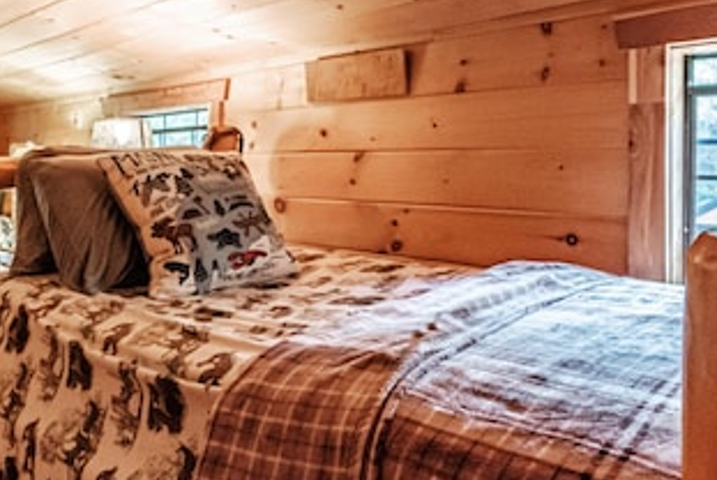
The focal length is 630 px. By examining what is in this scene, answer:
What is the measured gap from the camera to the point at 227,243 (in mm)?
1691

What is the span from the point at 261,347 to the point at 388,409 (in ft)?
1.09

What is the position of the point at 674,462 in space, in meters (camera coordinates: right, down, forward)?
(0.31, 0.22, 0.66)

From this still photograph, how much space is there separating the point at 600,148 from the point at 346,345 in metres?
1.08

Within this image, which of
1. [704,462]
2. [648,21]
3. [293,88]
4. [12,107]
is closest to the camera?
[704,462]

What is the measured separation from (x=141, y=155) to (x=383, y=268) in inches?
31.0

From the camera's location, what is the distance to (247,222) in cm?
178

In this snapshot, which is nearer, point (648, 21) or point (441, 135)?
point (648, 21)

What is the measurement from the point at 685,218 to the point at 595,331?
29.1 inches

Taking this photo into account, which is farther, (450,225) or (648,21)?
(450,225)

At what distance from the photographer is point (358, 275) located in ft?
6.09

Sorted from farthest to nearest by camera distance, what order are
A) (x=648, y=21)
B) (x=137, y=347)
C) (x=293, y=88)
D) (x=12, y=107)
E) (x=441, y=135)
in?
1. (x=12, y=107)
2. (x=293, y=88)
3. (x=441, y=135)
4. (x=648, y=21)
5. (x=137, y=347)

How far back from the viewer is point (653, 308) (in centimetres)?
133

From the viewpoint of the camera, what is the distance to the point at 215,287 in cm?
162

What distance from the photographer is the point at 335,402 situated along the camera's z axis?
2.89 feet

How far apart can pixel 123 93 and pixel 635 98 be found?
115 inches

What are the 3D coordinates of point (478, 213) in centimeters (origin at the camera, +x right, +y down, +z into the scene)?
(39, -10, 204)

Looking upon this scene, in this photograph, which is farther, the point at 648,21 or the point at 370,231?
the point at 370,231

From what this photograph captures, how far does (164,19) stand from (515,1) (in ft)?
4.64

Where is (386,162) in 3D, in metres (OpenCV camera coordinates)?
(0.10, -0.29, 2.28)

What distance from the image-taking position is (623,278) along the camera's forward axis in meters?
1.67

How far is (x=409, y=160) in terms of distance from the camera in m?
2.21

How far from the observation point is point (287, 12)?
214 cm
